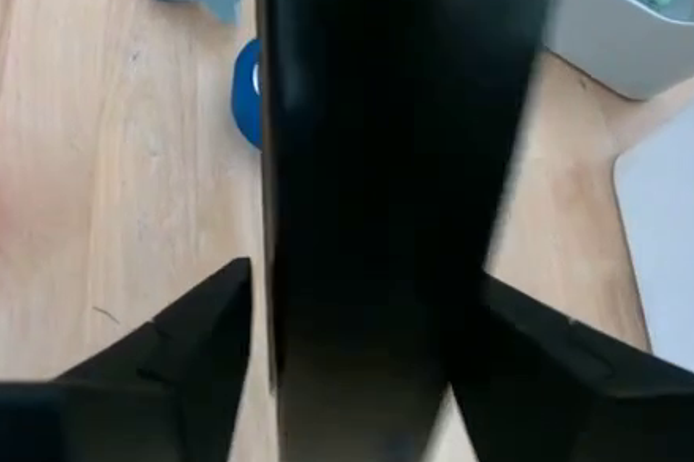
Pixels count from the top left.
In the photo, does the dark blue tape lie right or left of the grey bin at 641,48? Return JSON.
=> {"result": "left"}
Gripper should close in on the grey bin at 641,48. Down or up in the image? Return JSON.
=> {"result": "up"}
